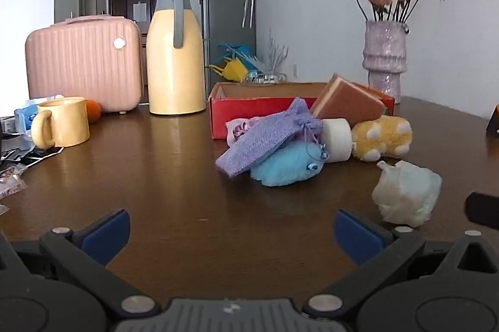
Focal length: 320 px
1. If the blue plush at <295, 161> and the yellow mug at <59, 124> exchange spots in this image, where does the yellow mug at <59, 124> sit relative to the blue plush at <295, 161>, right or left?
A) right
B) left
A) right
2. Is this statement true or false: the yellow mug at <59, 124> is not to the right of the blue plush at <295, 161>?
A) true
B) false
A) true
